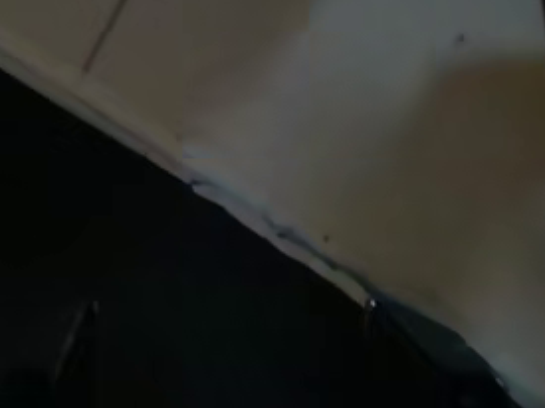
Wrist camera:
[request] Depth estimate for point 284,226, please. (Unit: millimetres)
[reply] Maybe 639 mm.
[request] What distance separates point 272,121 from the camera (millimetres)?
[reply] Maybe 627 mm.
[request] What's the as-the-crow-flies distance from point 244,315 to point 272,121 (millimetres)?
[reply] It's about 155 mm.
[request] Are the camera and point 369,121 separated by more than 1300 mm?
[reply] no
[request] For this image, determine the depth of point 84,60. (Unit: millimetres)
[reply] Close to 640 mm.
